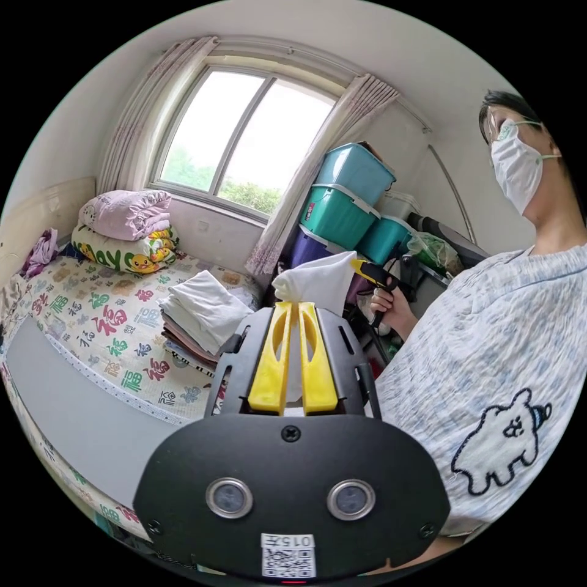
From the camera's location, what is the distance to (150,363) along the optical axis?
0.60 meters

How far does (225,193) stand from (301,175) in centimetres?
79.7

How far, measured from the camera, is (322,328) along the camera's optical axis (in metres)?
0.10

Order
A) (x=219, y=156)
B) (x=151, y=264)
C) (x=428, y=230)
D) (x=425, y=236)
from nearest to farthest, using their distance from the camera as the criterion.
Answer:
(x=425, y=236), (x=428, y=230), (x=151, y=264), (x=219, y=156)

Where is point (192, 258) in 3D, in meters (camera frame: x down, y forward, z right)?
(-0.405, 1.492, -1.020)

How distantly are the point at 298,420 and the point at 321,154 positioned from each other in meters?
1.51

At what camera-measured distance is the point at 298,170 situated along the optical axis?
3.624 feet

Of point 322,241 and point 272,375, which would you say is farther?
point 322,241

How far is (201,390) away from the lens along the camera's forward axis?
648 millimetres

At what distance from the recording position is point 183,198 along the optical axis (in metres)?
1.22

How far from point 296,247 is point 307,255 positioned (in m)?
0.21

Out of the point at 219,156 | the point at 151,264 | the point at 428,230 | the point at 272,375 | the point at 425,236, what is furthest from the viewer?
the point at 219,156

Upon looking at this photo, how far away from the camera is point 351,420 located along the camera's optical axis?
49 mm

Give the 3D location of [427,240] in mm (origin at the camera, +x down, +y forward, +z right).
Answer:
(-285, 658, 642)

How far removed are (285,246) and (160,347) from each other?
1.13 m

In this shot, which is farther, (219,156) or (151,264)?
(219,156)

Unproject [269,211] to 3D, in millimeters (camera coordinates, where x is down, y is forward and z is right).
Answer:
(-848, 1533, -248)

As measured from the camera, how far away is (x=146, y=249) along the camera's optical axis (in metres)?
0.88

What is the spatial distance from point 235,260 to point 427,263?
1525mm

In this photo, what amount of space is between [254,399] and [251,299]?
1361mm

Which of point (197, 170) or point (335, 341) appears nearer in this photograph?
point (335, 341)

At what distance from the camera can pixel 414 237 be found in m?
0.70

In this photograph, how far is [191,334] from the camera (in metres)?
0.68
